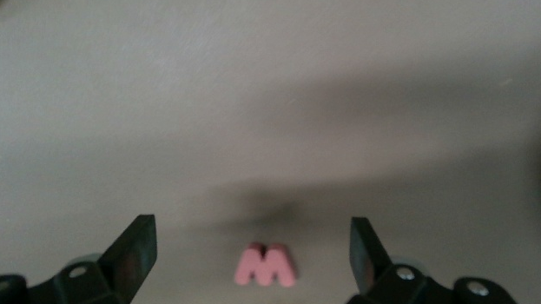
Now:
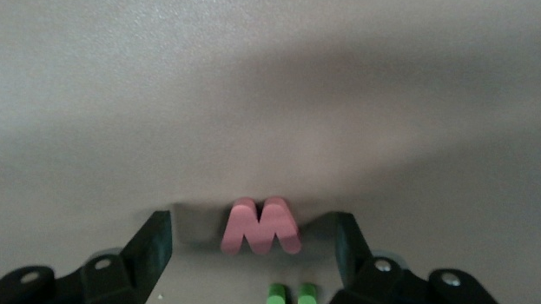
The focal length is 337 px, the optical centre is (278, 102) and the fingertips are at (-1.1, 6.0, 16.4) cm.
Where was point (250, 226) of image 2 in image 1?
[257, 265]
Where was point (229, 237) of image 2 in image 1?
[240, 273]
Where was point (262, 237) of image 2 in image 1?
[265, 273]
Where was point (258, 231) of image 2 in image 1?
[262, 268]
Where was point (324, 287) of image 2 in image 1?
out of view
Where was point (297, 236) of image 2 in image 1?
[292, 274]
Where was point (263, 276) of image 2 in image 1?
[263, 303]
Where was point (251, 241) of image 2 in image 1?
[256, 276]
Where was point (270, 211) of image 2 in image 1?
[273, 254]
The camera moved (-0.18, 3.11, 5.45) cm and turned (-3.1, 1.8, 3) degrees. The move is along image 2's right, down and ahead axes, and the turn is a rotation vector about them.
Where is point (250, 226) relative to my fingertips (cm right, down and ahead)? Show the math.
Match in image 1: (257, 265)
Lens distortion: small
Without the rotation = (257, 265) rotated by (3.1, -1.8, -3) degrees = (255, 244)
Parallax in y = 244 - 226 = 18 px
Pixels from centre = 244 - 102 = 142 px
Depth = (focal length * move down - pixels from centre * move ahead) / parallax = (337 * 3.11 - 142 * 5.45) / 18 = (1048.07 - 773.9) / 18 = 274.17 / 18 = 15.2 cm
Right of the camera = (x - centre x) * depth / focal length = (250 - 278) * 15.2 / 337 = -1.3 cm
Down from the camera = (y - centre y) * depth / focal length = (226 - 102) * 15.2 / 337 = 5.6 cm
Offset = (right, down, depth) - fingertips = (-1.3, 5.6, 15.2) - (-1.1, 6.0, 16.4) = (-0.2, -0.4, -1.2) cm
If I closed now, would that point be between the fingertips? yes
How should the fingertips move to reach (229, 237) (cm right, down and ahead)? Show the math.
Match in image 1: (240, 273)
Lens distortion: small
Without the rotation = (240, 273) rotated by (3.1, -1.8, -3) degrees = (239, 253)
Parallax in y = 253 - 237 = 16 px
Pixels from centre = 253 - 102 = 151 px
Depth = (focal length * move down - pixels from centre * move ahead) / parallax = (337 * 3.11 - 151 * 5.45) / 16 = (1048.07 - 822.95) / 16 = 225.12 / 16 = 14.1 cm
Right of the camera = (x - centre x) * depth / focal length = (229 - 278) * 14.1 / 337 = -2.1 cm
Down from the camera = (y - centre y) * depth / focal length = (237 - 102) * 14.1 / 337 = 5.6 cm
Offset = (right, down, depth) - fingertips = (-2.1, 5.6, 14.1) - (-1.1, 6.0, 16.4) = (-1.0, -0.4, -2.3) cm
If I closed now, would that point be between the fingertips? yes
